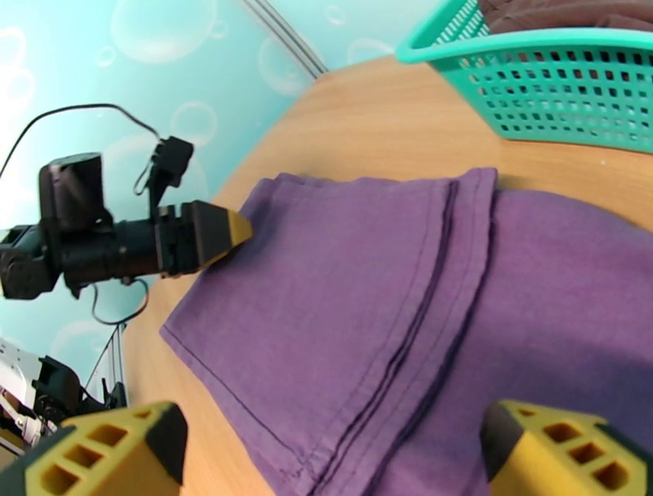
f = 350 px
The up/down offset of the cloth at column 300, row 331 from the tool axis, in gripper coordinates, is 7.9 centimeters down.
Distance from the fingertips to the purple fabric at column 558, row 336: 11.9 centimeters.
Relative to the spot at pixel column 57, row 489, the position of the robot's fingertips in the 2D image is higher.
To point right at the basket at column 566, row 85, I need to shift 13.3 centimeters to the right and 10.8 centimeters up.
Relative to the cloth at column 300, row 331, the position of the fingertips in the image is lower.
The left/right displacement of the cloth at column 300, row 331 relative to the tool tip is 2.7 centimeters to the left.
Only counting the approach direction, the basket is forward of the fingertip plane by 11.5 centimeters.
